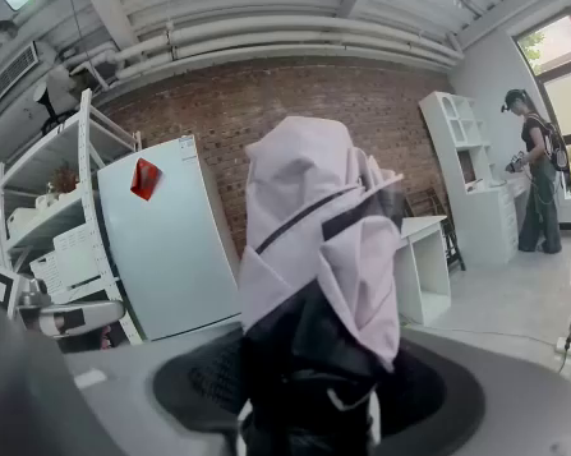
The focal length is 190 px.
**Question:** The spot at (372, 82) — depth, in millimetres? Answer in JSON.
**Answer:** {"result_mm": 1598}

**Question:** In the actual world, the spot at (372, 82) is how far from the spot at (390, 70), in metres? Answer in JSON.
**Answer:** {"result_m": 0.405}

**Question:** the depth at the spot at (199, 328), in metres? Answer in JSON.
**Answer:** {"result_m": 0.790}

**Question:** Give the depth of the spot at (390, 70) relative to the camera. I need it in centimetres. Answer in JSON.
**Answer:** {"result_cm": 164.1}

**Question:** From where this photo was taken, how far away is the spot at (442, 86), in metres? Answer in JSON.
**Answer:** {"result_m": 1.791}

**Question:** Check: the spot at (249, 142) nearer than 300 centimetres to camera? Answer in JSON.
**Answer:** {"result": true}

